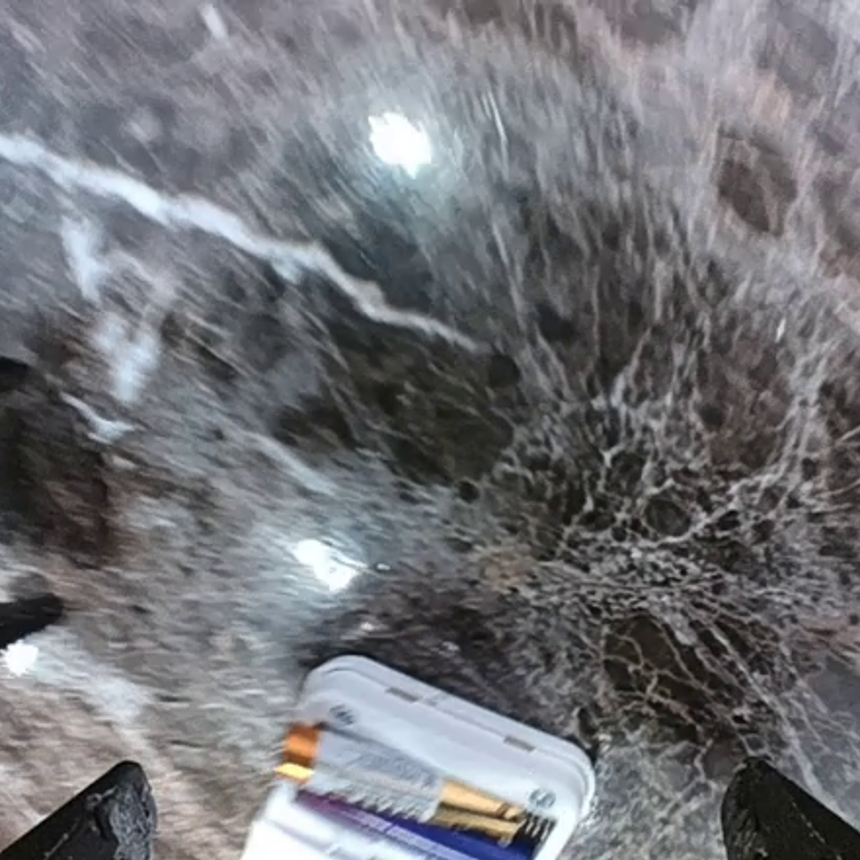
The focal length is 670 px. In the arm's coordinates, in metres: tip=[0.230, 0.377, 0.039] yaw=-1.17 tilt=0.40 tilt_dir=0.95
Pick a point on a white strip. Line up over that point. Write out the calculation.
White strip: at (96, 180)
Where the gripper would land: (449, 781)
Error right in the picture ≈ -0.079 m
Error up in the picture ≈ 0.111 m
Picture right, in the arm's axes = (cos(yaw), sin(yaw)) = (cos(-1.17), sin(-1.17)) = (0.390, -0.921)
Picture up, in the arm's axes = (-sin(yaw), cos(yaw)) = (0.921, 0.390)
Move = error right * picture right + error up * picture up = -0.079 * (0.390, -0.921) + 0.111 * (0.921, 0.390) = (0.071, 0.116) m
New position = tip + move = (0.230, 0.377) + (0.071, 0.116) = (0.301, 0.493) m
Distance to move = sqrt(0.071^2 + 0.116^2) = 0.136 m
Already lined up (within 0.02 m)? 0.136 >= 0.02, so no
